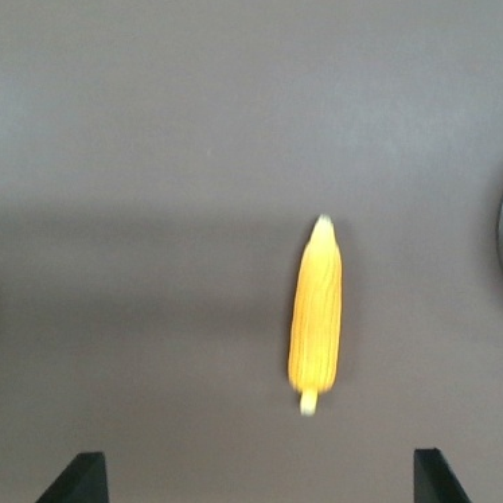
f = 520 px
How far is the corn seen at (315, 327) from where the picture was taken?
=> 527 mm
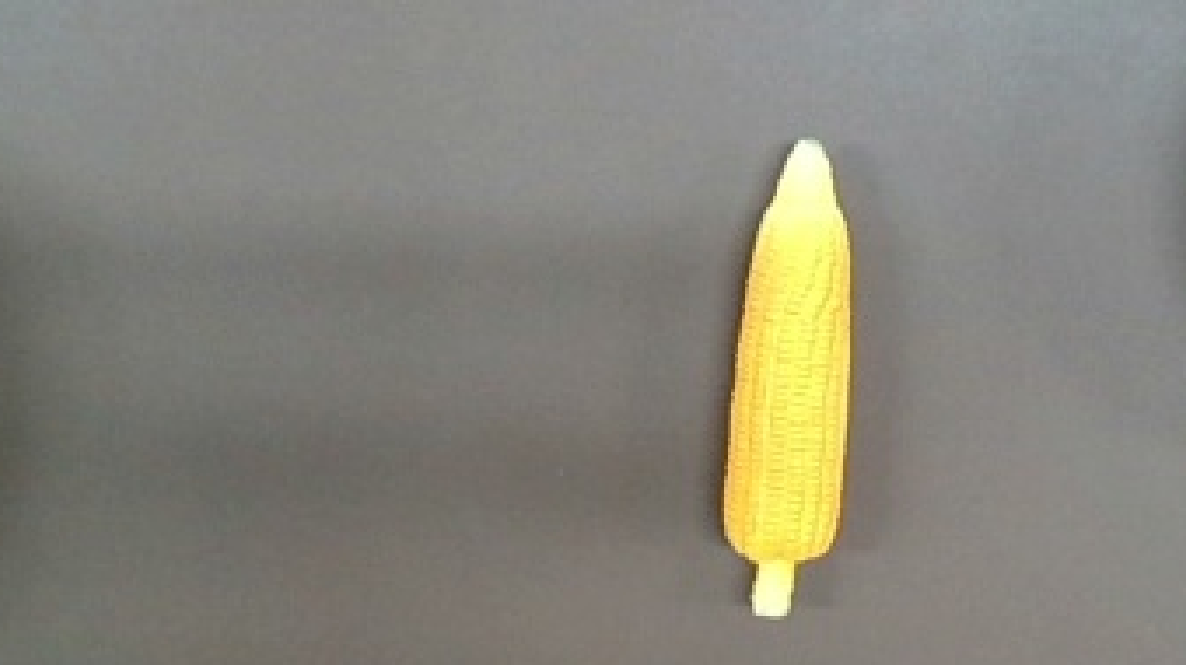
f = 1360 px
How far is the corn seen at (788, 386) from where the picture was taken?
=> 567 mm
